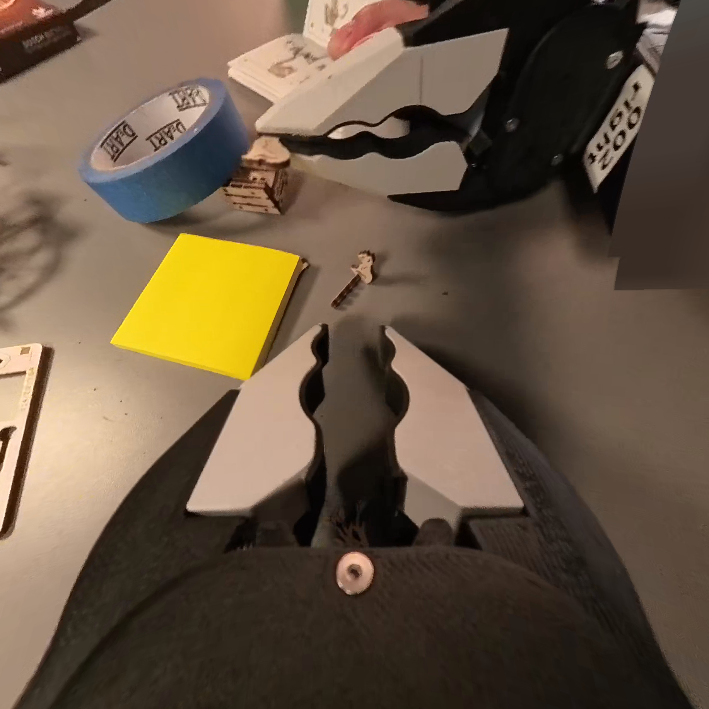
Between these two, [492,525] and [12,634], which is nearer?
[492,525]

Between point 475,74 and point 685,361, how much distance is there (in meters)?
0.18

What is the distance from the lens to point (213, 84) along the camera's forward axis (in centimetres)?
18.7

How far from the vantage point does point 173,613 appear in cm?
4.5

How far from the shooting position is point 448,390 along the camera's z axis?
0.10 m

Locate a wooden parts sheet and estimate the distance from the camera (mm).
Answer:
(11,431), 150 mm

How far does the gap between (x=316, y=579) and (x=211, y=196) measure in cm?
23.7

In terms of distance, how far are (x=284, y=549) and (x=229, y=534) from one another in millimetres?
13

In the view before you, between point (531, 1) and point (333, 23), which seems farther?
point (333, 23)

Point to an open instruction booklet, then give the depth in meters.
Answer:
[276, 70], 0.260 meters

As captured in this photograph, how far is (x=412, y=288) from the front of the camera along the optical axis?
0.611ft

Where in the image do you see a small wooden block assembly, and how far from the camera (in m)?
(260, 186), 0.181 m

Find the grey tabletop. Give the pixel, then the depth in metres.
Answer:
(509, 390), 0.160 metres

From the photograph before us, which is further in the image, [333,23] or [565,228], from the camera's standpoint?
[333,23]

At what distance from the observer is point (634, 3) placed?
0.392ft

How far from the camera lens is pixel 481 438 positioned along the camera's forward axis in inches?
3.09

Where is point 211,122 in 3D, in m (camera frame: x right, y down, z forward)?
(-0.074, -0.120, 0.166)

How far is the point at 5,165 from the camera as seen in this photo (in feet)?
0.74

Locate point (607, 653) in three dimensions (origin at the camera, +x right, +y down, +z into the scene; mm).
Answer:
(34, 41, 41)

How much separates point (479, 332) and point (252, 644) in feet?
0.54

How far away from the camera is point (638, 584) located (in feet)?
0.41
